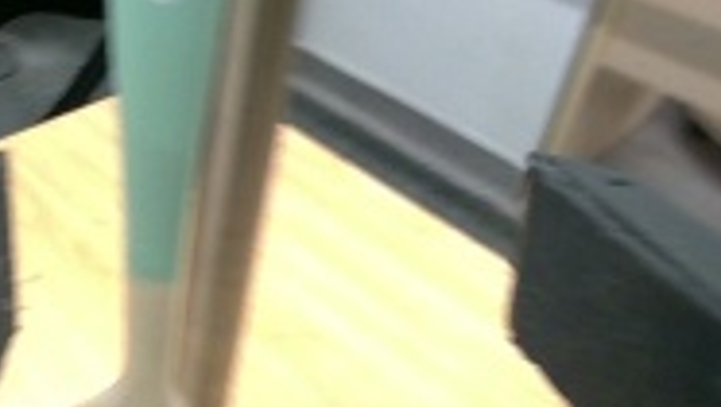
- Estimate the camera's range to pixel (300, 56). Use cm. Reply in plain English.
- In camera coordinates, pixel (300, 56) has a depth of 191.7 centimetres.
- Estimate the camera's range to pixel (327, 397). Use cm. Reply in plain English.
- In camera coordinates, pixel (327, 397) has a depth of 51.5 centimetres.
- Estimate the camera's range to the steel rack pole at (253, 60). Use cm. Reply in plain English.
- In camera coordinates, the steel rack pole at (253, 60) has a depth of 17.9 centimetres.
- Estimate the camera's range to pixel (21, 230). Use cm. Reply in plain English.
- In camera coordinates, pixel (21, 230) has a depth of 56.6 centimetres.
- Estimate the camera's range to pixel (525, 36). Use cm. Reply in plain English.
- In camera coordinates, pixel (525, 36) has a depth of 159.6 centimetres.
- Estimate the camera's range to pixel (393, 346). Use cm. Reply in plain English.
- In camera coordinates, pixel (393, 346) has a depth of 55.9 centimetres.
